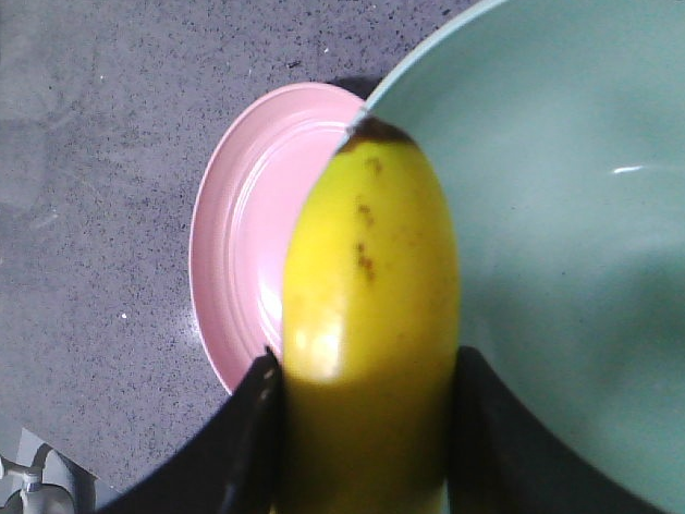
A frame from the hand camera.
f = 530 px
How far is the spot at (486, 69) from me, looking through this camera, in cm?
From the lens, the spot at (486, 69) is about 16.9cm away.
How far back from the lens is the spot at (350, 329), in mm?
The camera sees the spot at (350, 329) at a depth of 92mm.
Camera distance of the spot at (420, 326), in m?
The spot at (420, 326) sits 0.094m from the camera.
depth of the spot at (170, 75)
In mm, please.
Looking through the camera, the spot at (170, 75) is about 461mm away.
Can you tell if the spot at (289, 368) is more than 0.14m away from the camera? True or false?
false
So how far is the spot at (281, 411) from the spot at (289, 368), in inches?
The vector from the spot at (281, 411) to the spot at (289, 368) has a length of 0.5in.
